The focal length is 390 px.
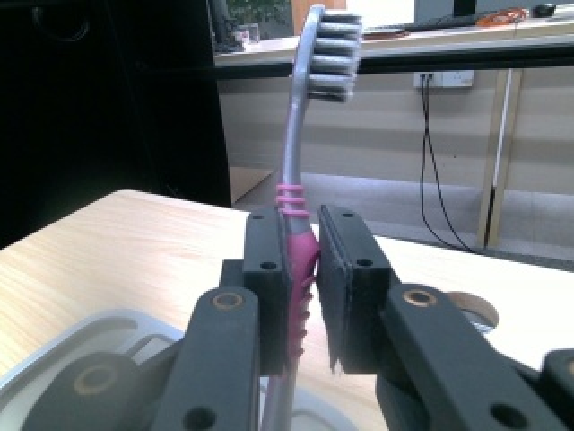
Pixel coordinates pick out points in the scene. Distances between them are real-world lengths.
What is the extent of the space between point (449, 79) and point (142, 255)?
114.8 cm

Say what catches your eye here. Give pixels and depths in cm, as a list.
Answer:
- toothbrush [291,162]: 11.4 cm

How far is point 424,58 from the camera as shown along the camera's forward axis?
937 millimetres

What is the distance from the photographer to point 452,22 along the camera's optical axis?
1413 millimetres

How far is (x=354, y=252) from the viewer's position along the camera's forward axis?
82 millimetres

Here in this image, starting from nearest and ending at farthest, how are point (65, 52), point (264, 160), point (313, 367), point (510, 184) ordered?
point (313, 367) → point (65, 52) → point (510, 184) → point (264, 160)

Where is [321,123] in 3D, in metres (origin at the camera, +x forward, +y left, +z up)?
(1.546, -0.135, 0.364)

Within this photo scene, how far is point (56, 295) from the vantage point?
40.3 centimetres

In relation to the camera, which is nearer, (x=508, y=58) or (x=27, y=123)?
(x=508, y=58)

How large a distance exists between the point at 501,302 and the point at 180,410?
1.111 ft

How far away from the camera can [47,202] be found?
1164 mm

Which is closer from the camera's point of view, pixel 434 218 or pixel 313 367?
pixel 313 367

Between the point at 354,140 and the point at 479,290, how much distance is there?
4.056 ft

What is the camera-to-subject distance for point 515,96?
1211mm

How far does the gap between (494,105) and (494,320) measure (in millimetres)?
1131

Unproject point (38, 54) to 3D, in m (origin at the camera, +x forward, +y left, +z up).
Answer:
(1.113, 0.743, 0.480)

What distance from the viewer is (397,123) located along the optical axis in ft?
4.636

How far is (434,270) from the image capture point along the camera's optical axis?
371 millimetres
